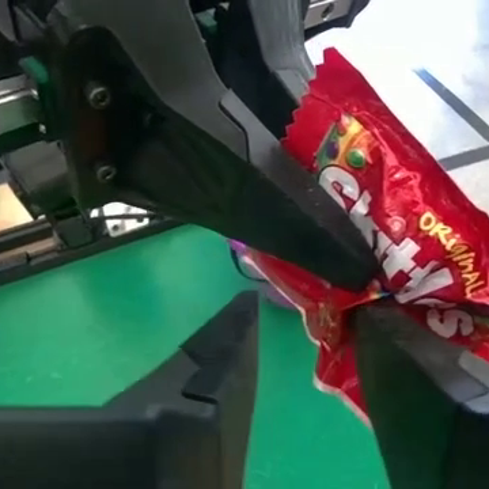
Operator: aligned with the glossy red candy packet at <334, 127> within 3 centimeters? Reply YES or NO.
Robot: NO.
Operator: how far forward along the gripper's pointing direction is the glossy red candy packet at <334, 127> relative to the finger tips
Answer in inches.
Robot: ~0.5 inches.
